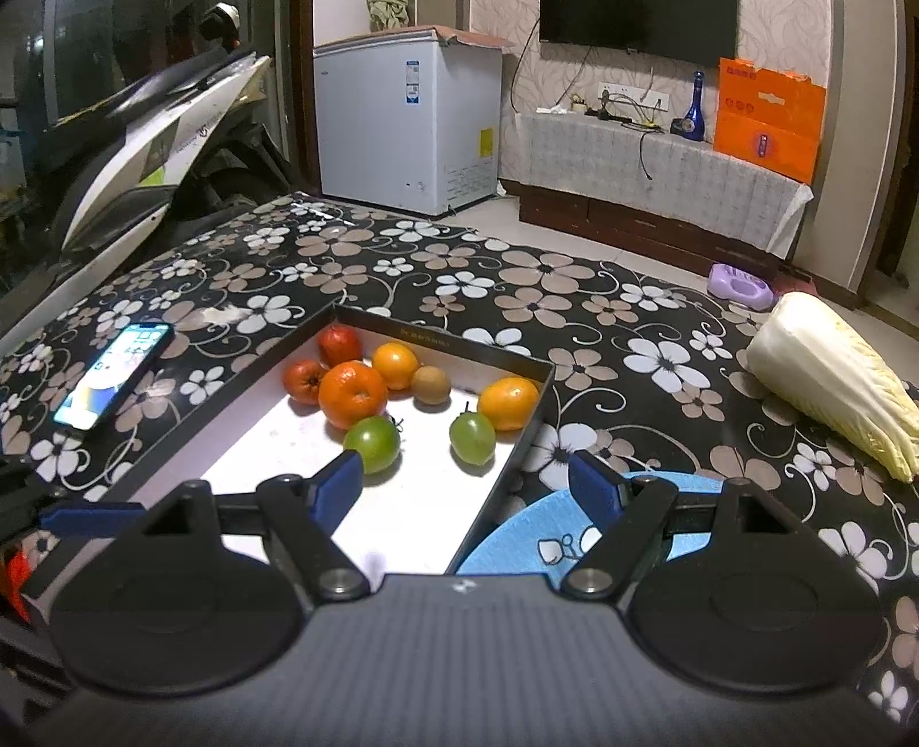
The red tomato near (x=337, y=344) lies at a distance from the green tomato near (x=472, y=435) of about 12.0 cm.
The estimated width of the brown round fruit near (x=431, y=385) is 2.5 cm.
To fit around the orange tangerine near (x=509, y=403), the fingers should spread 3.3 cm.
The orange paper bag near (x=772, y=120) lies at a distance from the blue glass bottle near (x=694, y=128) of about 41.7 cm.
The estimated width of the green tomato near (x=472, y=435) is 2.6 cm.
